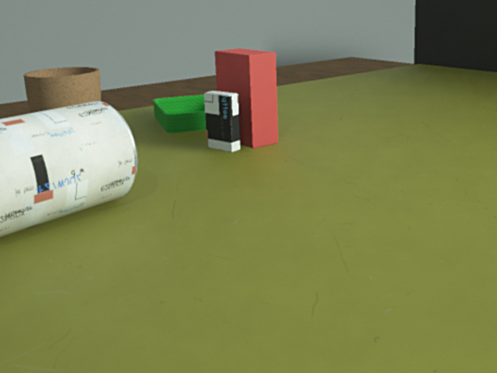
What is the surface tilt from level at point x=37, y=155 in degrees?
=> 62
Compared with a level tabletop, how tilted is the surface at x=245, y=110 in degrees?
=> 90
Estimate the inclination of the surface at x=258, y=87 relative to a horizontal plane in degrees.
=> 90
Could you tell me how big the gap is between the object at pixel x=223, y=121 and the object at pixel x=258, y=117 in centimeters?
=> 1.1
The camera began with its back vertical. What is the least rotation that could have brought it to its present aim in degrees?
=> 18
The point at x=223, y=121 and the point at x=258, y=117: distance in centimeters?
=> 3.4
